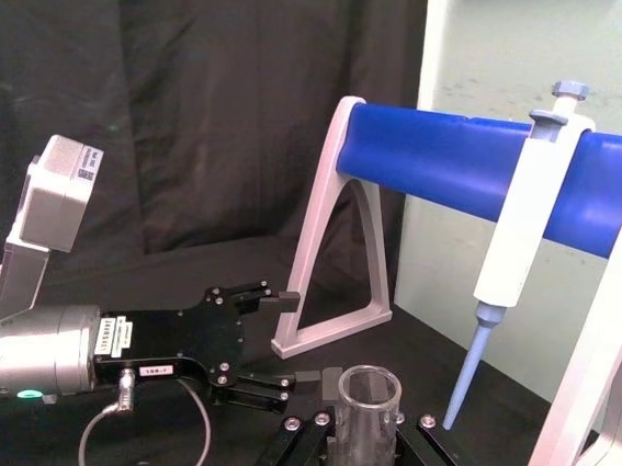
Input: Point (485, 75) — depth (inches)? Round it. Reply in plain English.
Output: The camera sees point (485, 75) at a depth of 30 inches.
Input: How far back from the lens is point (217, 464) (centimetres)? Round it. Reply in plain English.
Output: From the viewpoint of this photo, point (217, 464) is 35 centimetres away.
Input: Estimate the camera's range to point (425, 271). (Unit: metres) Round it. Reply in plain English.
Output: Point (425, 271) is at a depth of 0.97 metres.
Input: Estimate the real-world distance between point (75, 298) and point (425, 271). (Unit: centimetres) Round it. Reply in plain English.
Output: In the real scene, point (75, 298) and point (425, 271) are separated by 69 centimetres, point to point.
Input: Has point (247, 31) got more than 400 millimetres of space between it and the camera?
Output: yes
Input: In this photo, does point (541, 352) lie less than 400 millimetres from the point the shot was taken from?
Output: no
